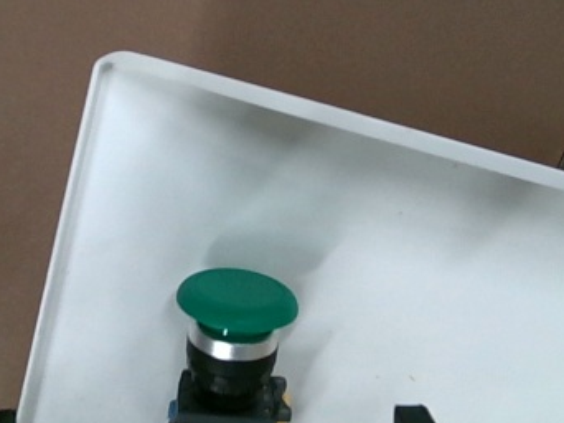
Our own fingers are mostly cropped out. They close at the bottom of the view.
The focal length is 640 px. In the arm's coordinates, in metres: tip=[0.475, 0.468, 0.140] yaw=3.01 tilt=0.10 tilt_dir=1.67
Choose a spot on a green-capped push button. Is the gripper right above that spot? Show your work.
Green-capped push button: pixel (231, 390)
Spot straight below the gripper: (209, 343)
Error right in the picture ≈ 0.007 m
Error up in the picture ≈ -0.019 m
Picture right, in the arm's axes = (cos(yaw), sin(yaw)) = (cos(3.01), sin(3.01)) = (-0.991, 0.131)
Picture up, in the arm's axes = (-sin(yaw), cos(yaw)) = (-0.131, -0.991)
Move = error right · picture right + error up · picture up = 0.007 · (-0.991, 0.131) + (-0.019) · (-0.131, -0.991) = (-0.004, 0.020) m
Target = tip + move = (0.475, 0.468) + (-0.004, 0.020) = (0.471, 0.488) m
Length of the move = √((-0.004)² + 0.020²) = 0.02040 m
Lined up (within 0.02 m)? 0.02040 ≥ 0.02, so no
